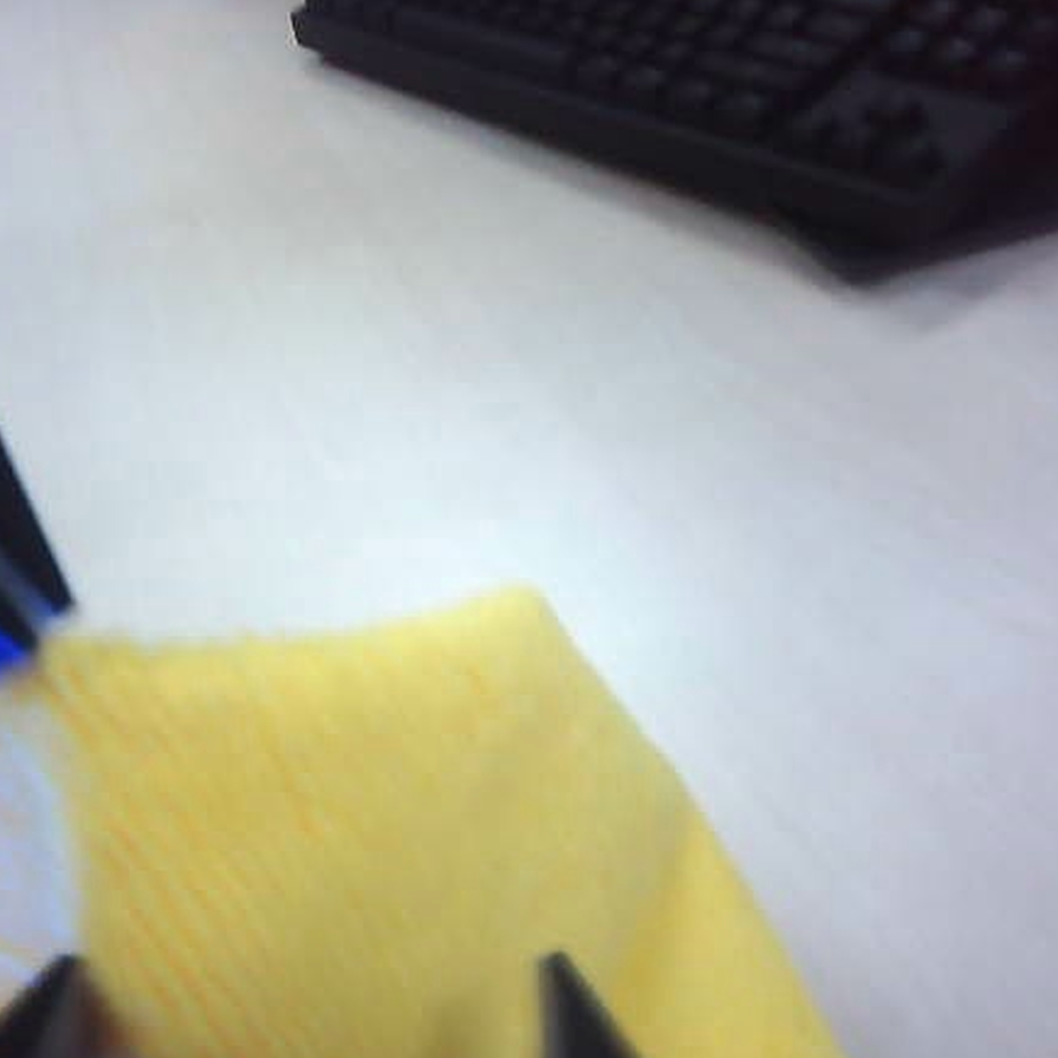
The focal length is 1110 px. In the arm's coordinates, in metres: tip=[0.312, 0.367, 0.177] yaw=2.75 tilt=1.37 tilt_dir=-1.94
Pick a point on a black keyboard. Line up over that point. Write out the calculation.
Black keyboard: pixel (832, 88)
Where the gripper would land: below the picture
Error right in the picture: about 0.145 m
Error up in the picture: about 0.369 m
Picture right, in the arm's axes = (cos(yaw), sin(yaw)) = (cos(2.75), sin(2.75)) = (-0.924, 0.382)
Picture up, in the arm's axes = (-sin(yaw), cos(yaw)) = (-0.382, -0.924)
Move = error right * picture right + error up * picture up = 0.145 * (-0.924, 0.382) + 0.369 * (-0.382, -0.924) = (-0.275, -0.286) m
Target = tip + move = (0.312, 0.367) + (-0.275, -0.286) = (0.037, 0.081) m
Length of the move = sqrt((-0.275)^2 + (-0.286)^2) = 0.397 m
Lined up already (within 0.02 m)? 0.397 >= 0.02, so no
